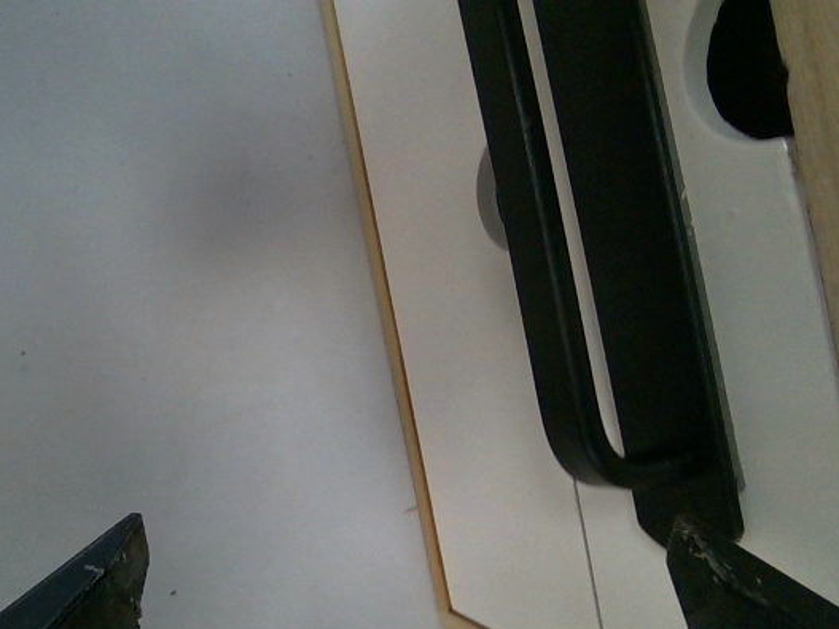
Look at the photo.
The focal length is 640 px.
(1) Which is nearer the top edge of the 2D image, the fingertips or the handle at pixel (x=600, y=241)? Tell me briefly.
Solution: The handle at pixel (x=600, y=241) is nearer the top of the 2D image than the fingertips.
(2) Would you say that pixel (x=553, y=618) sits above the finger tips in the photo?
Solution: No.
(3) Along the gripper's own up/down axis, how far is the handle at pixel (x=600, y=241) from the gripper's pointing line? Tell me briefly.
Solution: Roughly 24 mm up.
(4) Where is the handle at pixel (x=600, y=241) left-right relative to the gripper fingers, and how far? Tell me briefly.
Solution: 54 mm right.
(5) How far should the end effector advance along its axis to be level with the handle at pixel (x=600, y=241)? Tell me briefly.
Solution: 75 mm forward.
